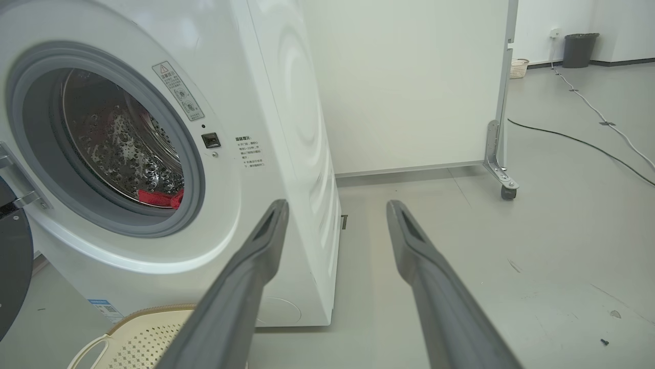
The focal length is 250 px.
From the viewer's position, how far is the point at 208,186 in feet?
1.24

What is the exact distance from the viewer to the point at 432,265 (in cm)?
7.3

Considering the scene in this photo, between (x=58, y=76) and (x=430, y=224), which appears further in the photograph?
(x=430, y=224)

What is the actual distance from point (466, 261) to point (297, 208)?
19.81 inches

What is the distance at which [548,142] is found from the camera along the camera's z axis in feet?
3.62

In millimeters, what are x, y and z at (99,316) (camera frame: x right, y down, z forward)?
(-608, 356, 643)

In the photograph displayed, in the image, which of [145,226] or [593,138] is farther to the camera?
[593,138]

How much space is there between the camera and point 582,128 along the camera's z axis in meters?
1.16

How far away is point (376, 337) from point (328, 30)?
803mm

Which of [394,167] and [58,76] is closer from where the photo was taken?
[58,76]

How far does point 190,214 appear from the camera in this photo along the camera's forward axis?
40.5cm

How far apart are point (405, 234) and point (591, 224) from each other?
0.92 metres

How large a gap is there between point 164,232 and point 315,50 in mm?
646

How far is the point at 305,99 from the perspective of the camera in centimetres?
49.2

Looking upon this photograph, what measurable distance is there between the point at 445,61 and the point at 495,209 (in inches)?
19.18

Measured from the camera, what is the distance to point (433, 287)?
0.07 m

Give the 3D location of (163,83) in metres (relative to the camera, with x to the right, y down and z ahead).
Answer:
(-0.200, -0.124, 0.303)

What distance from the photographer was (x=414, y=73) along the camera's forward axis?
77.3 centimetres

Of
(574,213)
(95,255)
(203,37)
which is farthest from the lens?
(574,213)

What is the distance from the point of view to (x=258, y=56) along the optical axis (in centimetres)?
29.1

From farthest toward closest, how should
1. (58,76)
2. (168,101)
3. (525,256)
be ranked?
(525,256) > (58,76) > (168,101)

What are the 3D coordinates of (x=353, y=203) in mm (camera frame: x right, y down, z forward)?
(104, 72, 938)

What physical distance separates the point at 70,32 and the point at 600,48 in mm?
3394
